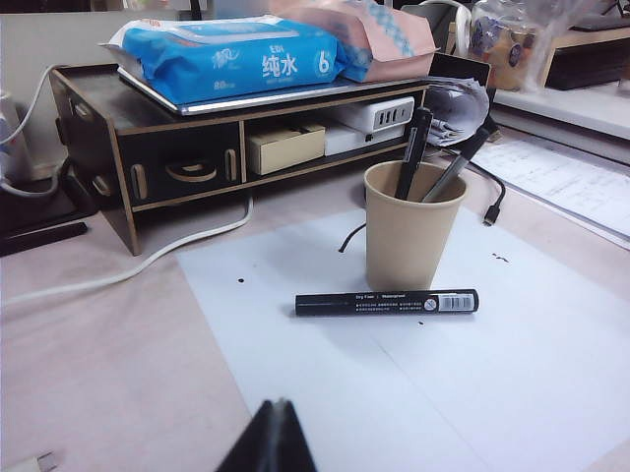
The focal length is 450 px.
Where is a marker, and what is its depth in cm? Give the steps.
Pixel: (408, 302)
Edges: (295, 304), (477, 301)
Size in pixels = √((477 − 295)² + (304 − 301)²) = 182 px
True size ≈ 13.6 cm
Depth = focal length × true size ÷ size in pixels = 450 × 13.6 ÷ 182 = 33.6 cm
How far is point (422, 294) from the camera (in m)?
0.333
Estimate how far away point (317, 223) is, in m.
0.450
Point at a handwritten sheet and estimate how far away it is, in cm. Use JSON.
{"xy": [592, 192], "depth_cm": 54.3}
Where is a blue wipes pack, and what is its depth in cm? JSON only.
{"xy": [191, 61], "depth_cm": 35.1}
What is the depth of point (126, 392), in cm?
26.8
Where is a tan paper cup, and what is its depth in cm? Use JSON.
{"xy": [408, 231], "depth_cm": 31.1}
